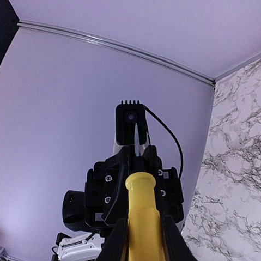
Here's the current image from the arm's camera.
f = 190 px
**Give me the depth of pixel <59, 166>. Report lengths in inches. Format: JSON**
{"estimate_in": 26.6}

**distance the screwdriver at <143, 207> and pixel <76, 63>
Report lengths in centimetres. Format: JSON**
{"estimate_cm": 74.7}

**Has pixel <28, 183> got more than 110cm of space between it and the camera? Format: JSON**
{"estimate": false}

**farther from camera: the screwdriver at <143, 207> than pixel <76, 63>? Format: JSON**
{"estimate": false}

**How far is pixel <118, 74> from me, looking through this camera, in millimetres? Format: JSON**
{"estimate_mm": 753}

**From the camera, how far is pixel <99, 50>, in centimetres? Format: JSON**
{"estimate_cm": 74.9}

